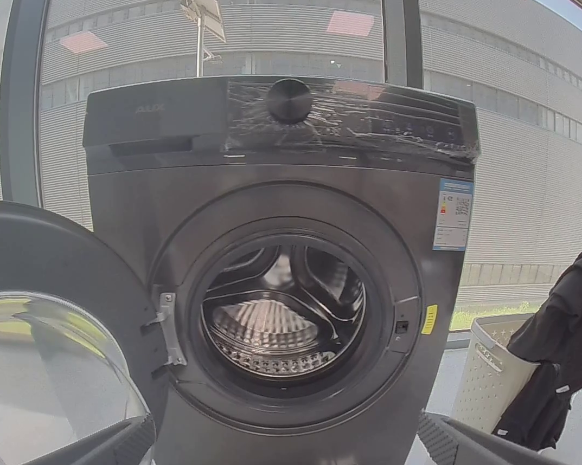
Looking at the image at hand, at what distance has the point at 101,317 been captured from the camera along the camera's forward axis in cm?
28.7

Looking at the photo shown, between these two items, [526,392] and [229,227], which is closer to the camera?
[229,227]

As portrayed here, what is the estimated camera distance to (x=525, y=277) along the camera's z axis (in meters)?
1.20

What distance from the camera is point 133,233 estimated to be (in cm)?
37.8

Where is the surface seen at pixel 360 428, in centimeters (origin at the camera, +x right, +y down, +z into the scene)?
(14.4, 38.8, 47.1)

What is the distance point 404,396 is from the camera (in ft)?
1.53

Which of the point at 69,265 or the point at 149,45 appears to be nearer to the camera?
the point at 69,265

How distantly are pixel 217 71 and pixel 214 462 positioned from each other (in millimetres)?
1175

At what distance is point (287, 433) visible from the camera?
457 mm

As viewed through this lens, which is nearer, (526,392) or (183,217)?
(183,217)

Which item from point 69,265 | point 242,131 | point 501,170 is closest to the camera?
point 69,265

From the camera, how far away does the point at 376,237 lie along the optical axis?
1.358ft

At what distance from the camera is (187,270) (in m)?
0.40

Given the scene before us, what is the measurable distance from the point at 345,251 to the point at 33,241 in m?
0.39

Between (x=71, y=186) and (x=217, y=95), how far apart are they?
1006mm

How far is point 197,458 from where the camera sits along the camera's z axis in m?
0.46

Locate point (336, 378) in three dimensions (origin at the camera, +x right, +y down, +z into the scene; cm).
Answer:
(8.5, 26.6, 47.1)

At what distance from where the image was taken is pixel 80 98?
927mm

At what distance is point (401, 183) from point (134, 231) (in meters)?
0.39

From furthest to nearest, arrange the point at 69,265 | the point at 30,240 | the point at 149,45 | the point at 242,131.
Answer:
the point at 149,45 → the point at 242,131 → the point at 69,265 → the point at 30,240

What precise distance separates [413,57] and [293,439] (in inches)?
45.90

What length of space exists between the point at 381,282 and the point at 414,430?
1.208ft

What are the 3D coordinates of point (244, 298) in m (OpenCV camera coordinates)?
(-0.118, 0.167, 0.697)
